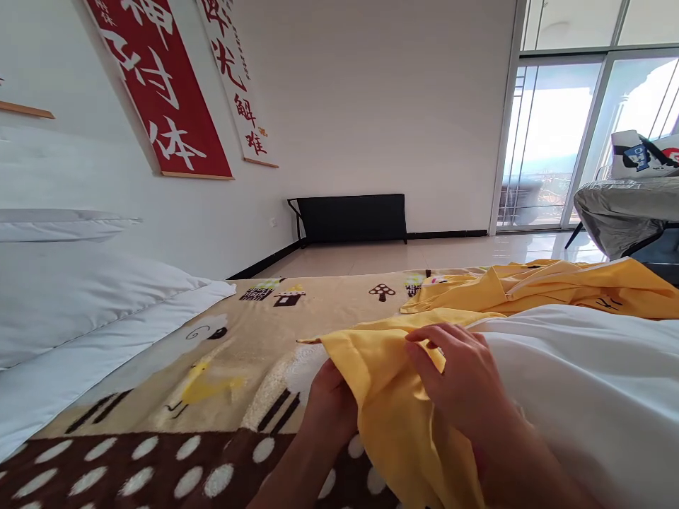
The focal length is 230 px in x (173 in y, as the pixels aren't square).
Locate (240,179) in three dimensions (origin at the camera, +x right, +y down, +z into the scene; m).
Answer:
(-0.659, -0.695, 1.800)

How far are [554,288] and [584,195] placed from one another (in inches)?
48.39

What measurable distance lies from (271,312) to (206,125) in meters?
1.53

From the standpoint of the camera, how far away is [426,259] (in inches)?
73.69

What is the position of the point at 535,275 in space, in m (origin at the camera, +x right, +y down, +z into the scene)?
(0.511, 0.075, 0.495)

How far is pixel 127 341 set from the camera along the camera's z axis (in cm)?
65.9

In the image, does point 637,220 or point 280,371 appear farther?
point 637,220

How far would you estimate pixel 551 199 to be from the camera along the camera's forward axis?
3.60m

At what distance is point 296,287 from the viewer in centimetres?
89.6

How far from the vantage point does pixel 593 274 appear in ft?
1.45

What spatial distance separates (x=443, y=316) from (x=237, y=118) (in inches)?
83.80

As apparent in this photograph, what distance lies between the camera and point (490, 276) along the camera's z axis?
0.55 m

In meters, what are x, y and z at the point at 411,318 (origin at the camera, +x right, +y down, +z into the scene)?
(0.141, 0.166, 0.427)

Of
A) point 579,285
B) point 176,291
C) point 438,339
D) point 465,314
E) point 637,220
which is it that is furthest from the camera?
point 637,220

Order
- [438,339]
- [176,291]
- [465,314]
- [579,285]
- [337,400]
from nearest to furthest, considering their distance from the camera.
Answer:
[438,339] → [337,400] → [465,314] → [579,285] → [176,291]

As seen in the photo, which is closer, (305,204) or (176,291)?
(176,291)

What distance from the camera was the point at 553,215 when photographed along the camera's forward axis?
4.01 m

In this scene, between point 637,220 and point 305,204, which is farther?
point 305,204

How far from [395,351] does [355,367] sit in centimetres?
4.6

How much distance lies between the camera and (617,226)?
3.451 ft

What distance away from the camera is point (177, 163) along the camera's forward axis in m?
1.39

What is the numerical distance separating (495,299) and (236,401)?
0.57 meters

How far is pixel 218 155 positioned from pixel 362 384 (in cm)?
186.3
